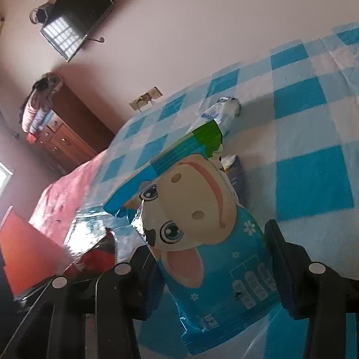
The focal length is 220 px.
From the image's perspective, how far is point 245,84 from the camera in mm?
287

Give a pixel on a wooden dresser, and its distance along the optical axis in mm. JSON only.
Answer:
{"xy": [65, 133], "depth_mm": 1987}

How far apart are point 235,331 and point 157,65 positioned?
166.1 centimetres

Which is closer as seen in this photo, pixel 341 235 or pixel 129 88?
pixel 341 235

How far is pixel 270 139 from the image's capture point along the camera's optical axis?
7.65 inches

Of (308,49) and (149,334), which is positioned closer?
(149,334)

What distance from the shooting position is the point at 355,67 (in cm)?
16.3

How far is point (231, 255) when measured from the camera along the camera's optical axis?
0.09m

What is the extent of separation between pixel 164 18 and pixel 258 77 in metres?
1.25

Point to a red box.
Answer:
(29, 249)

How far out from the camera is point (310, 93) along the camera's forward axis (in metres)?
0.19

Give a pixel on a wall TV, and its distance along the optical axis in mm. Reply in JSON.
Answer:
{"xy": [76, 13], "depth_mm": 1137}

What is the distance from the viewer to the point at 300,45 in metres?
0.26

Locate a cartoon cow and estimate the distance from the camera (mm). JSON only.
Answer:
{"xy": [196, 220], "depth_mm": 96}

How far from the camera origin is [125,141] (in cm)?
46.7

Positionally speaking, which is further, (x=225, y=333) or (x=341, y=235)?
(x=341, y=235)

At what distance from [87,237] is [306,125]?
345 mm

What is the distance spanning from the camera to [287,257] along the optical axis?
78mm

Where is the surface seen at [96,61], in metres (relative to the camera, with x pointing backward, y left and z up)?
(-1.575, 0.723, 0.935)

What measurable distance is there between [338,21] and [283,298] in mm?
1420

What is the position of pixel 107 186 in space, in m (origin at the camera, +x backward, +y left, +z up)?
(-0.393, 0.131, -0.013)
